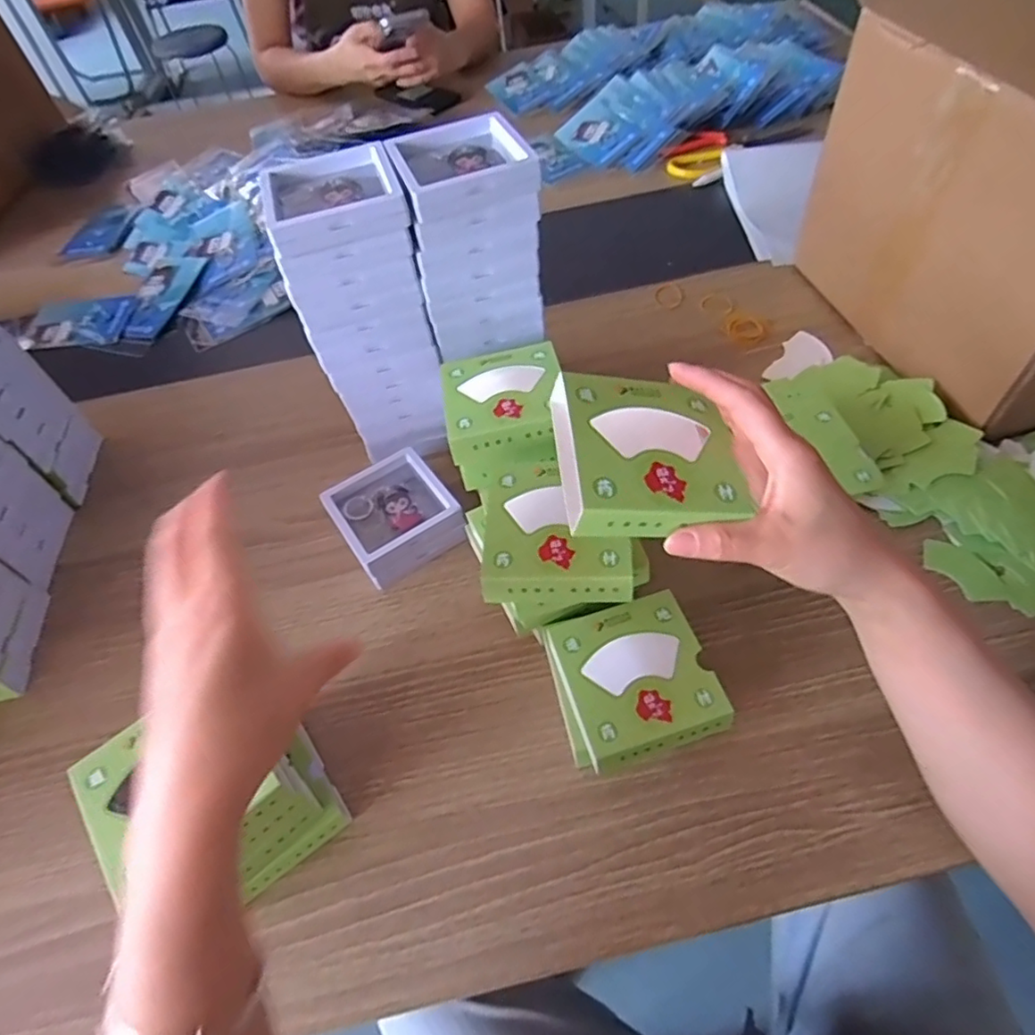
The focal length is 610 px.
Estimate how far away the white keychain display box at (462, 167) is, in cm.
42.9
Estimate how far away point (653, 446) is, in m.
0.311
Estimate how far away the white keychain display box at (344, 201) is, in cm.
42.1
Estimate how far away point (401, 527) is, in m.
0.500
